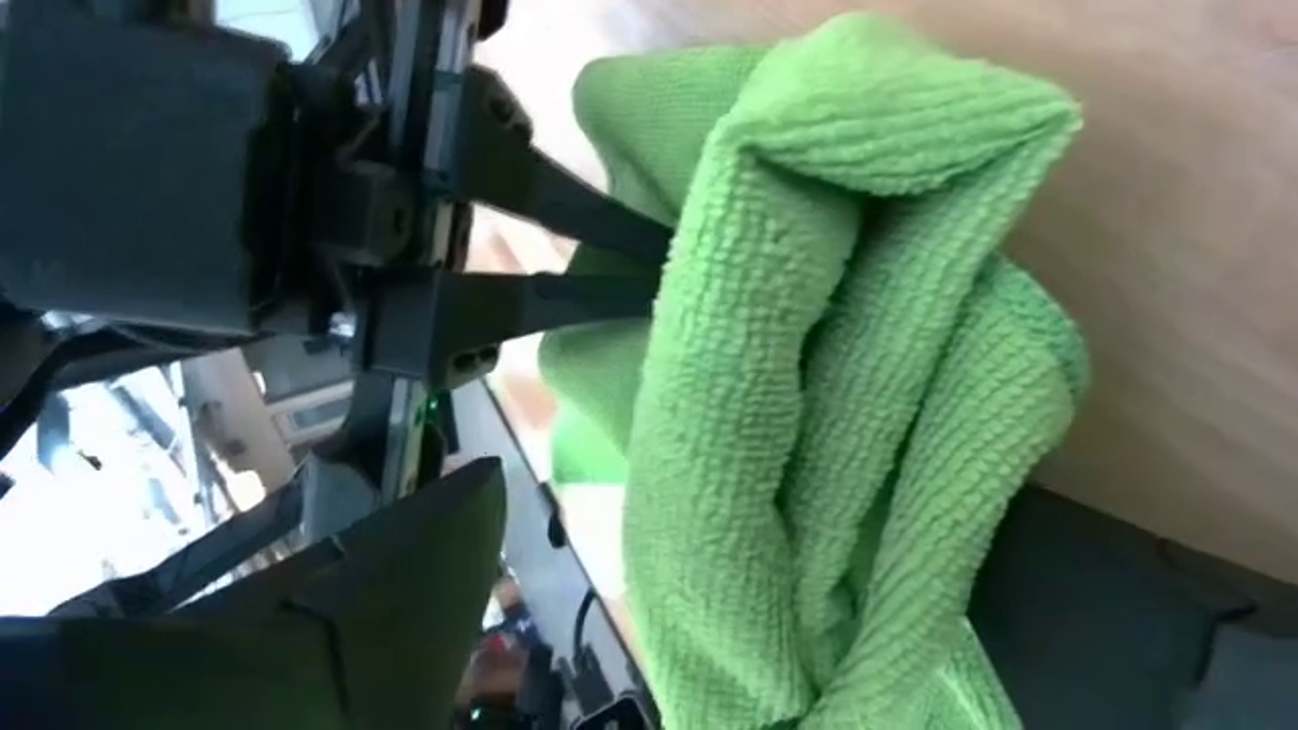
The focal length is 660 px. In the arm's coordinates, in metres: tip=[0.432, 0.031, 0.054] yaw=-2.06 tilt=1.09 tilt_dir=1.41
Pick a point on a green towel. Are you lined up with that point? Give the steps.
Green towel: pixel (826, 414)
Spot straight below the gripper: (967, 375)
Offset right in the image ≈ 0.014 m (measured parallel to the ground, though from here the point appears left of the landing spot)
Offset up in the image ≈ 0.022 m (measured parallel to the ground, though from here the point appears below the landing spot)
Image right, in the arm's axes = (cos(yaw), sin(yaw)) = (cos(-2.06), sin(-2.06)) = (-0.470, -0.883)
Image up, in the arm's axes = (-sin(yaw), cos(yaw)) = (0.883, -0.470)
Move = offset right × image right + offset up × image up = 0.014 × (-0.470, -0.883) + 0.022 × (0.883, -0.470) = (0.013, -0.023) m
Goal = tip + move = (0.432, 0.031) + (0.013, -0.023) = (0.445, 0.008) m
Distance to move = √(0.013² + (-0.023)²) = 0.026 m
Lined up (within 0.02 m)? 0.026 ≥ 0.02, so no
